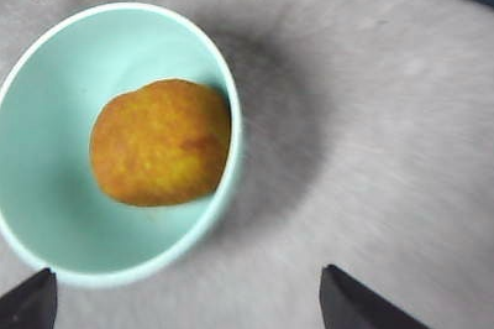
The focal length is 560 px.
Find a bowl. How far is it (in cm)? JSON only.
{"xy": [41, 153], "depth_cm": 26.9}
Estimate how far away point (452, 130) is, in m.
0.236
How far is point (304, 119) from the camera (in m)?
0.260
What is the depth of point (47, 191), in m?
0.265
